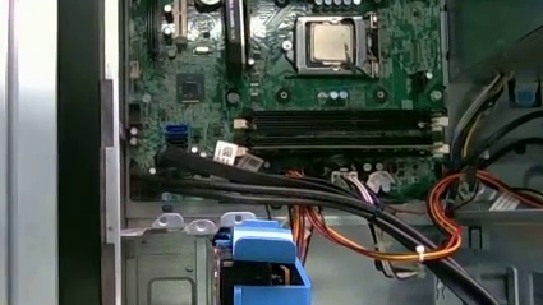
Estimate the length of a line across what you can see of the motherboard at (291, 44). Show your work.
True size ~ 24.5 cm
Edges: (125, 44), (441, 44)
Size in the image = 441 - 125 = 316 px
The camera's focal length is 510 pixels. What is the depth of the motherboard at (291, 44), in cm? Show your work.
Depth = focal length * true size / size in the image = 510 * 24.5 / 316 = 39.5 cm
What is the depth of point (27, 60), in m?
0.404
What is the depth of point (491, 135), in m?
0.373
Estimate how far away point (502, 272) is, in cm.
32.0
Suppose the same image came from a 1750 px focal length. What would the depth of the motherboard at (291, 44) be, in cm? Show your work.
Depth = focal length * true size / size in the image = 1750 * 24.5 / 316 = 135.7 cm
